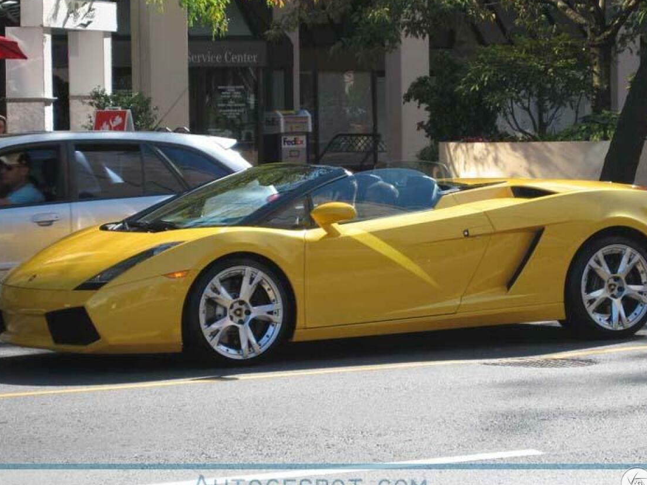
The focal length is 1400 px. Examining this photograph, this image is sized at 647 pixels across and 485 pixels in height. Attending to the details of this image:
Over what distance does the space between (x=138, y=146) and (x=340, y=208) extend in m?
2.77

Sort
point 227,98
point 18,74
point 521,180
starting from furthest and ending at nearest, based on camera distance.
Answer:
point 227,98
point 18,74
point 521,180

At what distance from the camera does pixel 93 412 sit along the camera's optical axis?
24.3ft

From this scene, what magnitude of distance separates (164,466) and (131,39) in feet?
71.7

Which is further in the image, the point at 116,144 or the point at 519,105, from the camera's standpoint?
the point at 519,105

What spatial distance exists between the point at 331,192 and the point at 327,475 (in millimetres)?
3400

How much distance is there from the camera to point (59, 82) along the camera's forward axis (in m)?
27.0

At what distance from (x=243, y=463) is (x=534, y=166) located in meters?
14.8

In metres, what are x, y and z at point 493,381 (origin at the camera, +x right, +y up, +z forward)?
(0.98, -0.81, 8.09)

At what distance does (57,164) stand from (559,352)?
4088 mm

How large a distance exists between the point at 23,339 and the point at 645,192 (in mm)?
4340

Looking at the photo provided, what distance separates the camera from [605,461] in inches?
241

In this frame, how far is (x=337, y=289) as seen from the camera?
8.75 meters

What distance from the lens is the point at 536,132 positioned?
70.2 ft

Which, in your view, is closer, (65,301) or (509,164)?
(65,301)

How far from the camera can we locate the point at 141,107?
72.4 feet

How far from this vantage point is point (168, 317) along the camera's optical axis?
27.5 feet

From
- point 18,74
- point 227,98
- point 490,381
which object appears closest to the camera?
point 490,381

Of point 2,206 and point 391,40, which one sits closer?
point 2,206

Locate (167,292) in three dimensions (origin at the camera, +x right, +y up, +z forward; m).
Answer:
(-0.93, -0.30, 8.37)

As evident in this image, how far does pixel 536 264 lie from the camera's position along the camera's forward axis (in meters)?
9.21

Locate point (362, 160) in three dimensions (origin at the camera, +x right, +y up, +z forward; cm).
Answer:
(95, 197, 3360)

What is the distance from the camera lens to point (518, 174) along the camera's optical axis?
67.7 ft
